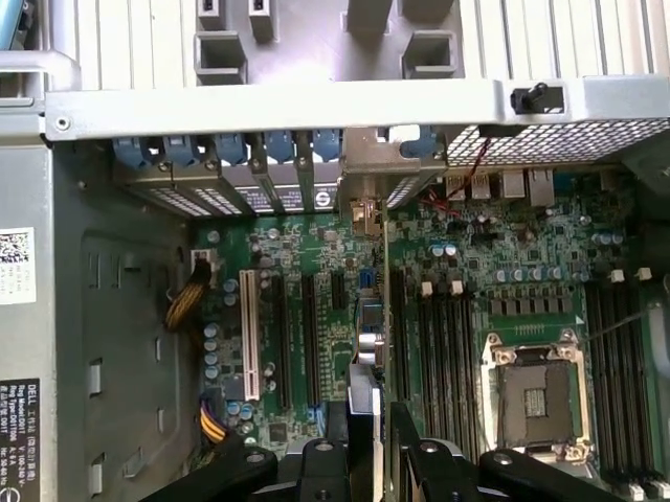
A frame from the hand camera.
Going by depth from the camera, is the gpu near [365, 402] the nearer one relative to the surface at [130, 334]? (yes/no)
yes
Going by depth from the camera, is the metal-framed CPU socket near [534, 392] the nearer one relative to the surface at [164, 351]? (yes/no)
no
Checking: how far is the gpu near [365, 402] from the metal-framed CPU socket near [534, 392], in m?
0.222 m
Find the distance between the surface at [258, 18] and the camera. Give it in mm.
296 mm
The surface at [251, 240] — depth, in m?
0.291 m
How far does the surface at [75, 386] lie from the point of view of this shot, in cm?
14.8 cm
